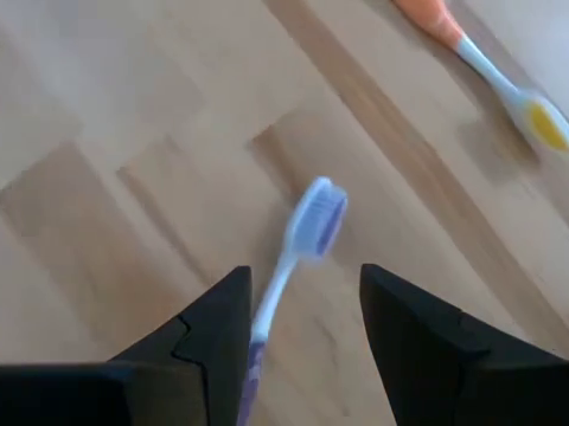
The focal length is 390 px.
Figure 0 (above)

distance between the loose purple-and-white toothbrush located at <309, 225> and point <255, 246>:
0.023m
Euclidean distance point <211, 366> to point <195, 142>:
0.106m
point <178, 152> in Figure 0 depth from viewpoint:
0.149m
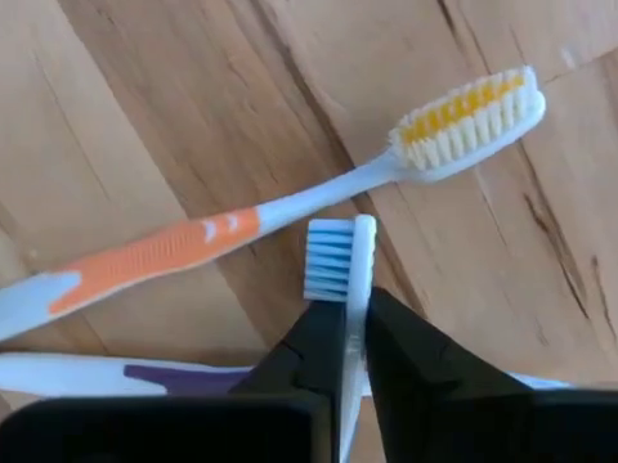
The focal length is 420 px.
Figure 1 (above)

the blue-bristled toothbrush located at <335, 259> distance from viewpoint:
0.092m
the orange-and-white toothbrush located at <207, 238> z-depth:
0.093m
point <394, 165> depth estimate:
0.087m
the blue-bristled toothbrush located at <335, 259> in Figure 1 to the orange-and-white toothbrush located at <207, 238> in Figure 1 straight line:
0.029m
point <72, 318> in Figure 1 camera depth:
0.105m
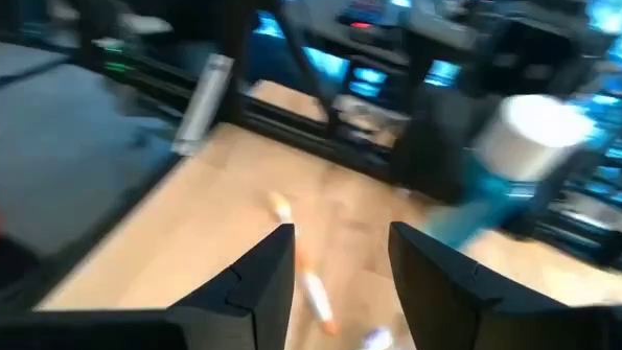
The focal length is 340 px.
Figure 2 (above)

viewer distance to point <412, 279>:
0.084m
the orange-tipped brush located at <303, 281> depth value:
0.373m
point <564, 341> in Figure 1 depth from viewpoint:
0.098m
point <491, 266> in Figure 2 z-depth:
0.465m
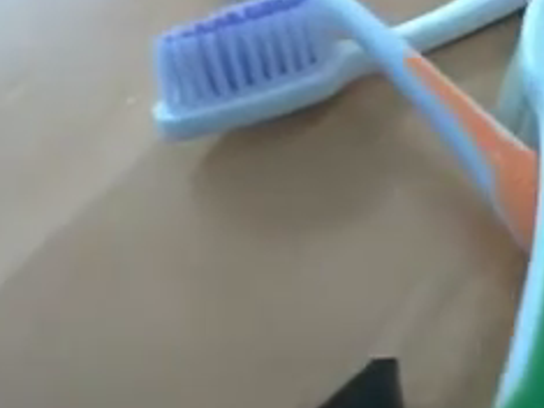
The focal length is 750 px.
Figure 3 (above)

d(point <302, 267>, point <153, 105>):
0.034m
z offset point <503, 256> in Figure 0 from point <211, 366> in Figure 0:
0.095m
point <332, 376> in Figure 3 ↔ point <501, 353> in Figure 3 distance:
0.023m
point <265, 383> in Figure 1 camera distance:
0.059m
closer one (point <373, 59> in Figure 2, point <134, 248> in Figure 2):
point <134, 248> in Figure 2
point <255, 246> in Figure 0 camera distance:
0.149m
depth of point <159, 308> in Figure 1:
0.101m
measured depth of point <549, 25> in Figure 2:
0.170m
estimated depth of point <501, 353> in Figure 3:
0.097m
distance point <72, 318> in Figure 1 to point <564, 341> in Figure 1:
0.121m
